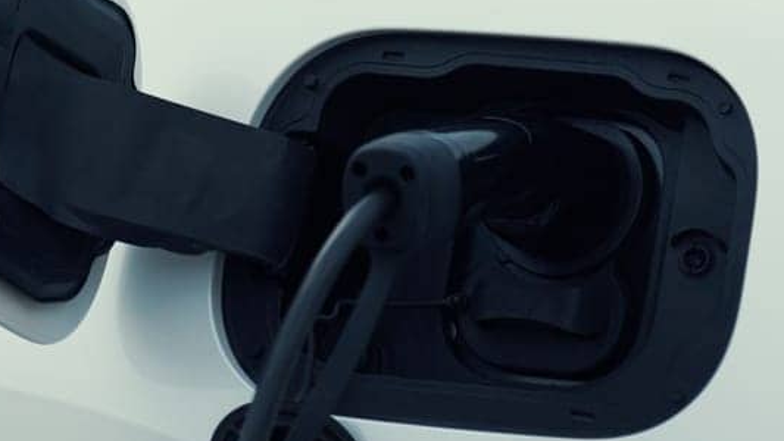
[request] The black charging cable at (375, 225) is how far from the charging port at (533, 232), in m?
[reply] 0.089
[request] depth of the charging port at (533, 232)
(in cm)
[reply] 138.1
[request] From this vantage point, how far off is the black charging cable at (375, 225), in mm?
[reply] 1315
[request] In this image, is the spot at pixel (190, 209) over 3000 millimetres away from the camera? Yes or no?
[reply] no
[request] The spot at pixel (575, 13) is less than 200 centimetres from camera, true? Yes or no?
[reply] yes
